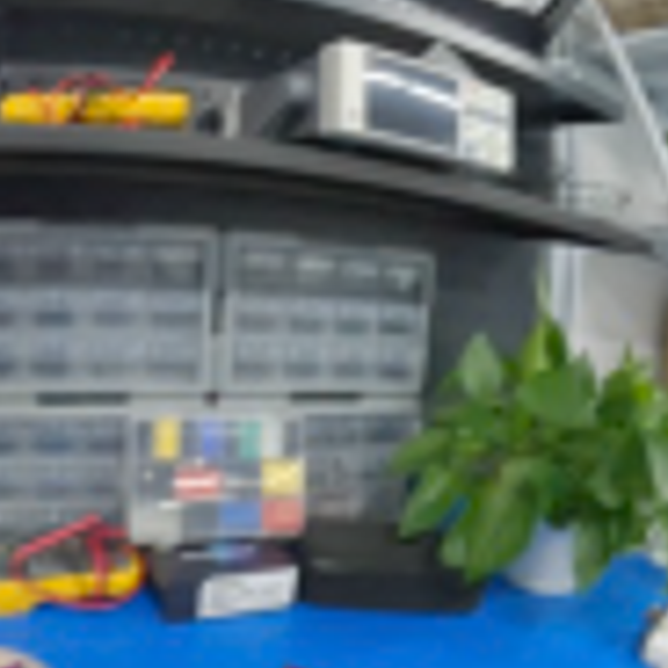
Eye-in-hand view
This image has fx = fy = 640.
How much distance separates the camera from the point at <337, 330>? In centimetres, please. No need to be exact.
76 centimetres.

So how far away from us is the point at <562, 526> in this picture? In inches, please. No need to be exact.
26 inches.

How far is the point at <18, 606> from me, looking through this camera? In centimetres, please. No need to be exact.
51 centimetres.

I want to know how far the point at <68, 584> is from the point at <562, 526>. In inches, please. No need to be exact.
21 inches.

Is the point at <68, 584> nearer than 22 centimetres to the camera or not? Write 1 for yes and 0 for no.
0

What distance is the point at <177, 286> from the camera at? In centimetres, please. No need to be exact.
66 centimetres.

